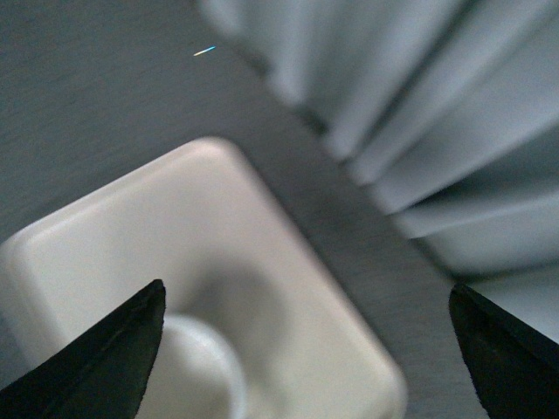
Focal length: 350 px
fingers -> the mug at (205, 367): lateral, vertical, depth, in millimeters? Write numbers in words.
Answer: sixty-six millimetres left, then one hundred sixty-eight millimetres down, then ninety-seven millimetres forward
How far away from the fingertips is the plate at (174, 227), in millimeters? Write numbers in words.
Answer: two hundred twenty-nine millimetres
